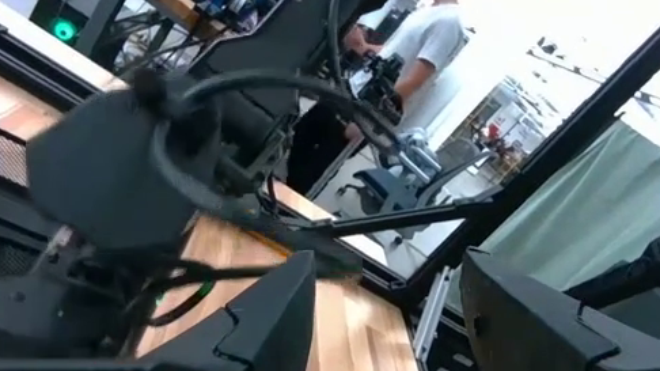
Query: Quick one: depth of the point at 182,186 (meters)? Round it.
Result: It's 0.19 m away.
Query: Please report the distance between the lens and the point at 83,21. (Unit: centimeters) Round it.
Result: It's roughly 184 cm from the lens.
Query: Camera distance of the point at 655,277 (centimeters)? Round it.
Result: I'd estimate 55 cm.
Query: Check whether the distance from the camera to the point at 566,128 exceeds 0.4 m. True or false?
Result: true
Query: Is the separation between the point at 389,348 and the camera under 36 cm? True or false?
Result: false
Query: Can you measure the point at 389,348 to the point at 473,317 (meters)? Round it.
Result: Around 0.56 m.
